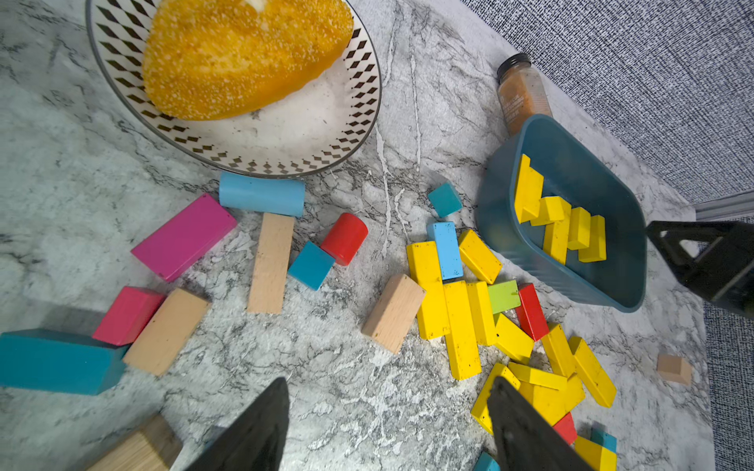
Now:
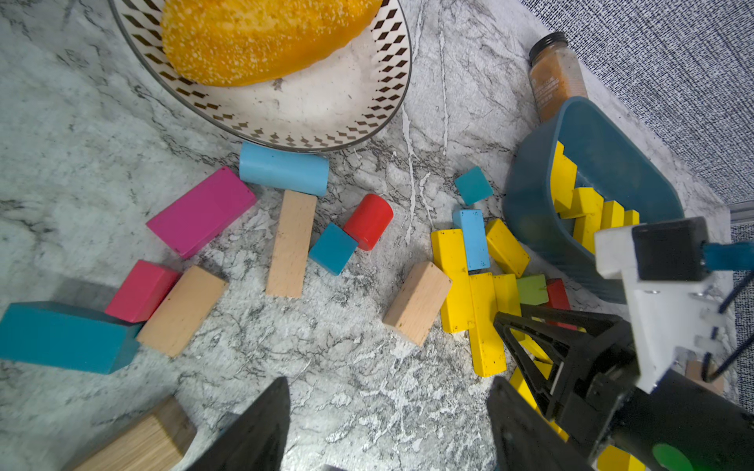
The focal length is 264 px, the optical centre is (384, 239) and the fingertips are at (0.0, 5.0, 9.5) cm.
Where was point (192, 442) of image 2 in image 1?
[178, 456]
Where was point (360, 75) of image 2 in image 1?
[334, 101]
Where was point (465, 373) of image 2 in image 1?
[443, 377]
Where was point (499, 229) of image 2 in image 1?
[471, 239]
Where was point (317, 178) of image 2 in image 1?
[294, 201]
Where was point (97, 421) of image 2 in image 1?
[86, 440]
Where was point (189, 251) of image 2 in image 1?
[173, 275]
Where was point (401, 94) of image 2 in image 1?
[372, 118]
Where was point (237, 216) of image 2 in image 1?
[218, 239]
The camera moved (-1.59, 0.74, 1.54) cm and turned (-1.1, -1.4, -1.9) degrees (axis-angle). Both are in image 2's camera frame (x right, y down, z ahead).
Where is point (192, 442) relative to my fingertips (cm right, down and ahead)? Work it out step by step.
Match in image 1: (178, 456)
Lens distortion: small
Corrected for the turn = (178, 456) rotated by (1.1, 1.4, 1.9) degrees = (184, 437)
Disparity in x = 184 − 192 = -8 px, too small to triangulate
Depth by eye ≈ 15.7 cm
Right of the camera ≈ -11.6 cm
Down from the camera ≈ 11.3 cm
Offset = (right, down, depth) − fingertips = (-11.6, 11.3, 15.7) − (0.0, 5.0, 9.5) = (-11.6, 6.3, 6.2) cm
Would the fingertips close on that exact spot? no
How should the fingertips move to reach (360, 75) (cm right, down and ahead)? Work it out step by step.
Match in image 1: (334, 101)
Lens distortion: small, but non-square pixels can throw off triangulation
Depth by eye ≈ 24.1 cm
Right of the camera ≈ -2.3 cm
Down from the camera ≈ -14.1 cm
Offset = (right, down, depth) − fingertips = (-2.3, -14.1, 24.1) − (0.0, 5.0, 9.5) = (-2.3, -19.1, 14.6) cm
Would the fingertips close on that exact spot? no
